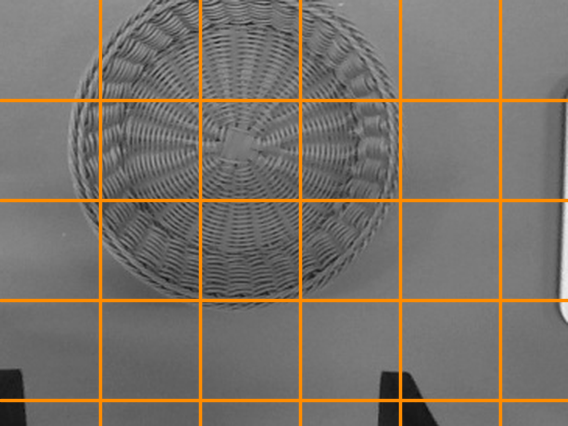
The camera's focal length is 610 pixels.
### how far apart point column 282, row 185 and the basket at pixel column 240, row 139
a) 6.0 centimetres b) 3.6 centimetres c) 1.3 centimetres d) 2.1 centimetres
a

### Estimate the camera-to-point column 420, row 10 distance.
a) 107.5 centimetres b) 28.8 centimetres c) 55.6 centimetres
c

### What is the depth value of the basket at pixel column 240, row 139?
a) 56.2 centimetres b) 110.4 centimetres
a

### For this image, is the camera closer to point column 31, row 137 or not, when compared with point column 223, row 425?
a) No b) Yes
b

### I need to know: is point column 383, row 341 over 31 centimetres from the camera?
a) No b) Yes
b

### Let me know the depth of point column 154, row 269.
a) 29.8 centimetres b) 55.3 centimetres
b

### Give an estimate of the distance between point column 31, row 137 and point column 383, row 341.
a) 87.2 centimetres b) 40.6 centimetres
b

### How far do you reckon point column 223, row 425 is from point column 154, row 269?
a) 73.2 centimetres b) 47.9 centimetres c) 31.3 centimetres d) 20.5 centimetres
d

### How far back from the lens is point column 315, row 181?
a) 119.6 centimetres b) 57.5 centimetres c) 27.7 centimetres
b

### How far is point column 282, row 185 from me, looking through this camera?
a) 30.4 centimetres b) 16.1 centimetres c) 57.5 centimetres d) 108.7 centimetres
c

